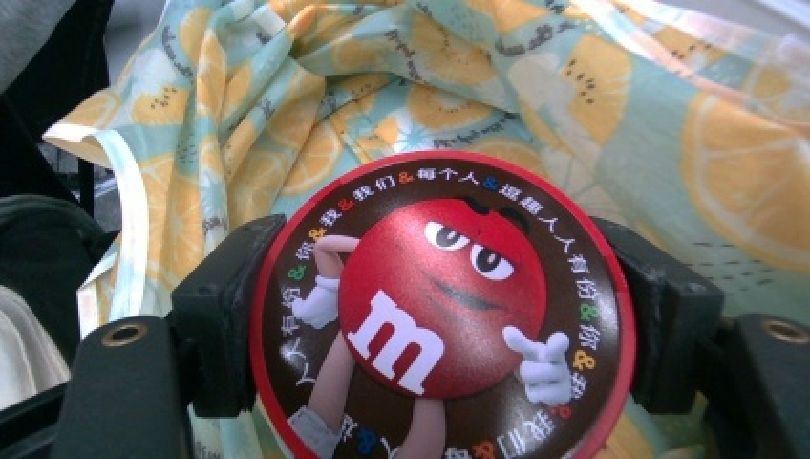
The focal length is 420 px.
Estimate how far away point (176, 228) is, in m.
0.141
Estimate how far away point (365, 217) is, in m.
0.082
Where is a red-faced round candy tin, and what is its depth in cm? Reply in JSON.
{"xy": [442, 333], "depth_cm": 7.0}
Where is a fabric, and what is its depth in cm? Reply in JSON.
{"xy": [631, 96], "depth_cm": 10.4}
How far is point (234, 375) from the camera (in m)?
0.071
